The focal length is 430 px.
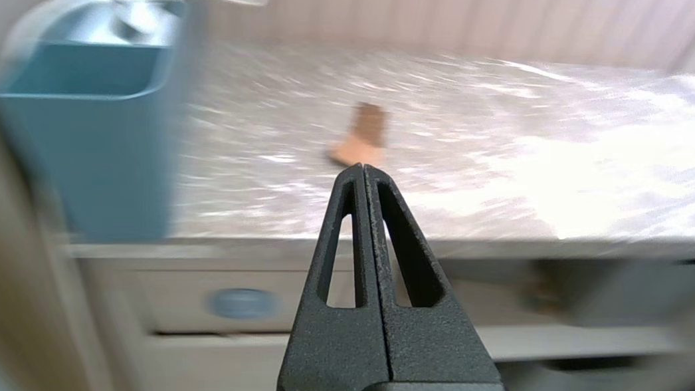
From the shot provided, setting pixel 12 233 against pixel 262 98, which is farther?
pixel 262 98

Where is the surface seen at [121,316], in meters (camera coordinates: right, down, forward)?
(-0.335, 0.180, 0.620)

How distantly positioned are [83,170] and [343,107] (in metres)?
0.42

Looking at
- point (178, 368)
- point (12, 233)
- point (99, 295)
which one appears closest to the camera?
point (12, 233)

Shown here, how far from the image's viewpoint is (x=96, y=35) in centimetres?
41.2

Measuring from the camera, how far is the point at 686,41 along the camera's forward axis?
3.136ft

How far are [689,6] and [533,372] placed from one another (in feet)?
2.79

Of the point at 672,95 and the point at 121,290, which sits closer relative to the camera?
the point at 121,290

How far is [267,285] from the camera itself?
1.997 feet

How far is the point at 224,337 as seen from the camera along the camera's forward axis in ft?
2.33

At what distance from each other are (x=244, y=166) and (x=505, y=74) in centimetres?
58.6

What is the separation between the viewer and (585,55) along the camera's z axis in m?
0.95

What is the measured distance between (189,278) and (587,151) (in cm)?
63.6

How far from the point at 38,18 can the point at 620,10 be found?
0.99m

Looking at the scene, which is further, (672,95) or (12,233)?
(672,95)

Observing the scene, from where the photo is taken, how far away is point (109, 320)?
0.62 metres

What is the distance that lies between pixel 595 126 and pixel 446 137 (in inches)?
11.53

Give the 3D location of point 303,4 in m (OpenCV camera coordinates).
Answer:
(-0.082, -0.352, 0.790)

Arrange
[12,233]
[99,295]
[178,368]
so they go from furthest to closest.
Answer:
[178,368]
[99,295]
[12,233]

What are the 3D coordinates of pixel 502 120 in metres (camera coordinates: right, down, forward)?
(0.259, -0.127, 0.737)

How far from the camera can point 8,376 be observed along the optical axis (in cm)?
54.9

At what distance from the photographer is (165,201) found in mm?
416

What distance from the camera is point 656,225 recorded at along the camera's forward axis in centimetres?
58.6
